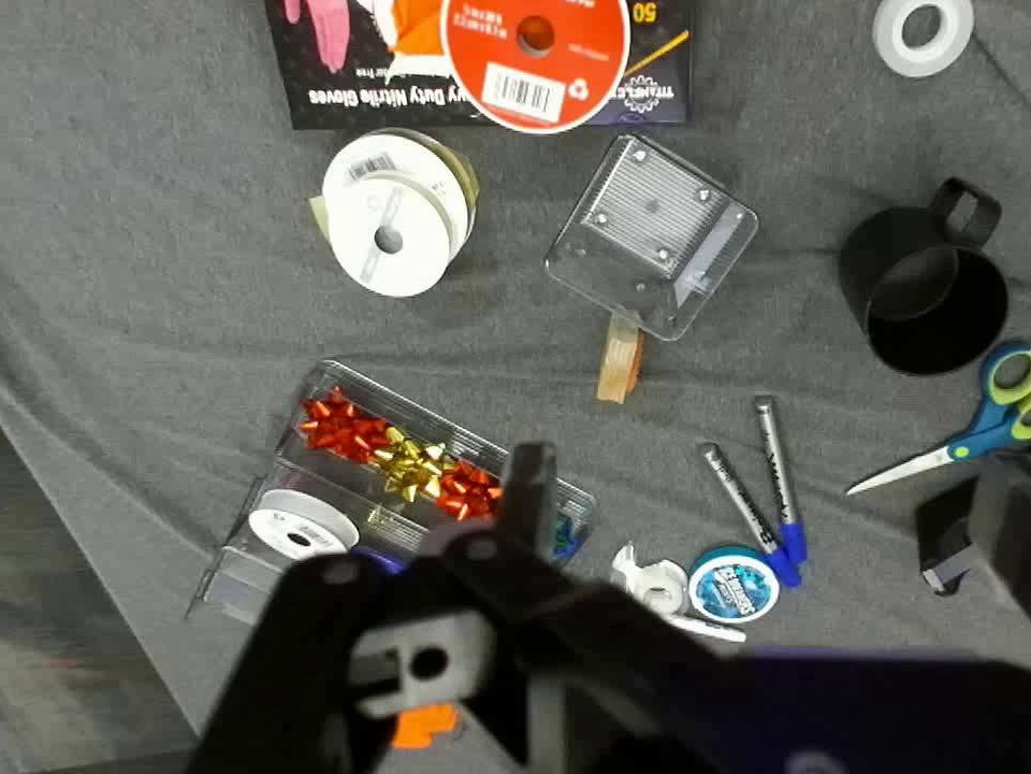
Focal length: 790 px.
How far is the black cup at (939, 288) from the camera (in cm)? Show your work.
True size ~ 11.2 cm
Edge pixels: (901, 207), (974, 360)
Size in the image = sqrt((974 - 901)**2 + (360 - 207)**2) = 170 px
Depth = focal length * true size / size in the image = 790 * 11.2 / 170 = 52.0 cm
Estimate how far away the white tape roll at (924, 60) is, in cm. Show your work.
True size ~ 5.6 cm
Edge pixels: (874, 38), (969, 38)
Size in the image = 969 - 874 = 95 px
Depth = focal length * true size / size in the image = 790 * 5.6 / 95 = 46.6 cm
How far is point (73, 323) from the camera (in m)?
0.631
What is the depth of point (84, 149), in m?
0.558
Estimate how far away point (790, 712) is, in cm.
7.6
